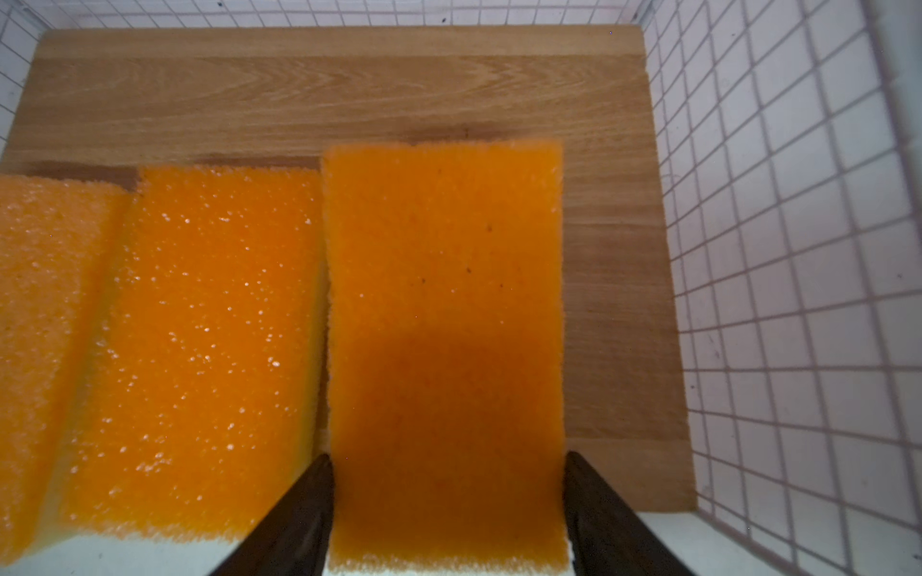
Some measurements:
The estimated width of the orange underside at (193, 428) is 7.2 centimetres.
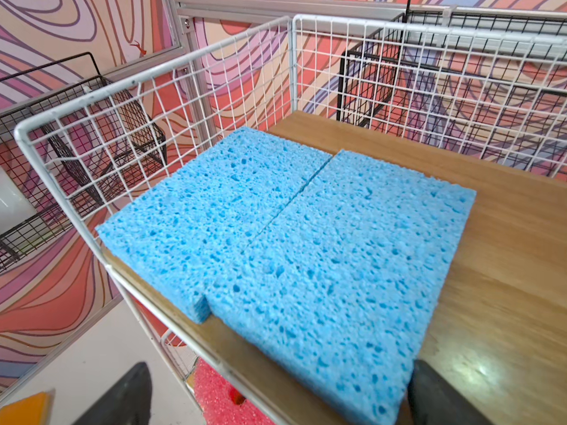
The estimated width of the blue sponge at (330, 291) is 7.5 centimetres.
